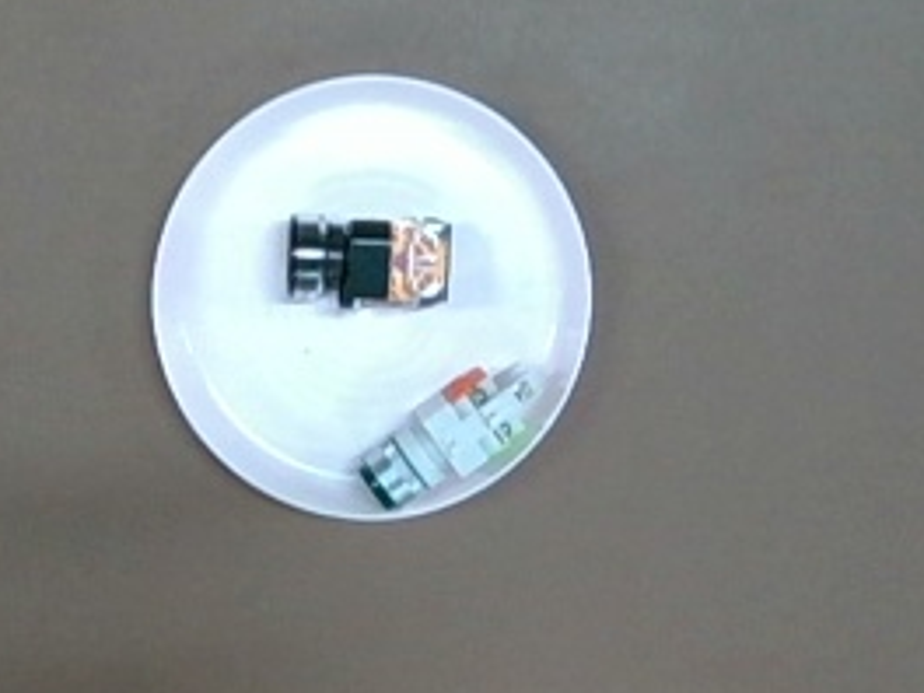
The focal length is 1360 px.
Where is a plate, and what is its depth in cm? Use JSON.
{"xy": [250, 376], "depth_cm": 58.6}
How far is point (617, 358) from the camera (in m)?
0.588
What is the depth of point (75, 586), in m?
0.605
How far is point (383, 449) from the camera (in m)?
0.575
